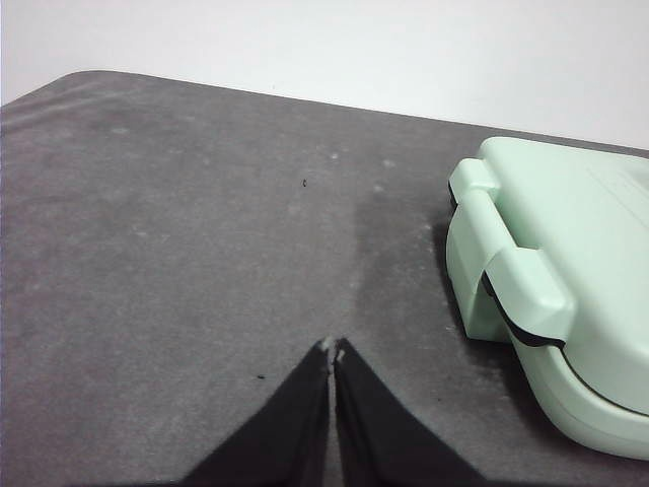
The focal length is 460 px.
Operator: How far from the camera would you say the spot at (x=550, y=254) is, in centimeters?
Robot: 24.6 centimeters
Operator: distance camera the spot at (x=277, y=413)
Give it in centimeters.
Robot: 8.4 centimeters
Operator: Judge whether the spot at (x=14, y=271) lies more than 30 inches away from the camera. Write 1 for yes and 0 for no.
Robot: 0
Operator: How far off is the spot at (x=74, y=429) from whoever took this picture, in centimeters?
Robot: 21.7 centimeters
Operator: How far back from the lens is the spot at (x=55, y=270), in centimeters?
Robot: 30.6 centimeters
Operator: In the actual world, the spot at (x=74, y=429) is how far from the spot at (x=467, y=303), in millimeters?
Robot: 228 millimeters
